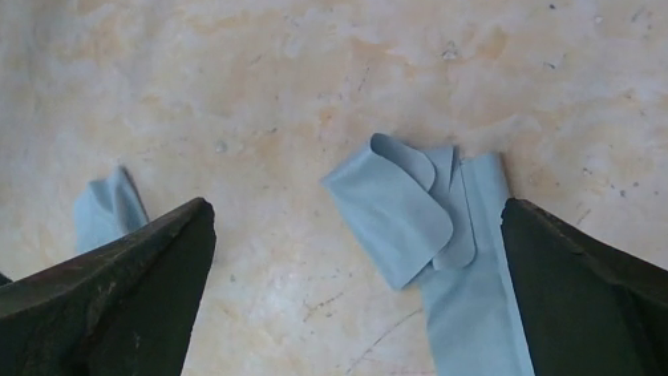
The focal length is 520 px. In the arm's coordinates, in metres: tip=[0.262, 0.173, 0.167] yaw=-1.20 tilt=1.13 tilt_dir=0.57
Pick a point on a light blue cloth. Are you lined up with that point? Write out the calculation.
Light blue cloth: at (422, 210)
Where the gripper would land if lowered vertically: (469, 230)
Gap right in the image ≈ -0.023 m
Gap up in the image ≈ 0.011 m
Image right, in the arm's axes = (cos(yaw), sin(yaw)) = (cos(-1.20), sin(-1.20)) = (0.362, -0.932)
Image up, in the arm's axes = (-sin(yaw), cos(yaw)) = (0.932, 0.362)
Move = gap right · image right + gap up · image up = -0.023 · (0.362, -0.932) + 0.011 · (0.932, 0.362) = (0.002, 0.025) m
Target = tip + move = (0.262, 0.173) + (0.002, 0.025) = (0.264, 0.198) m
Distance to move = √(0.002² + 0.025²) = 0.025 m
Lined up (within 0.02 m)? 0.025 ≥ 0.02, so no
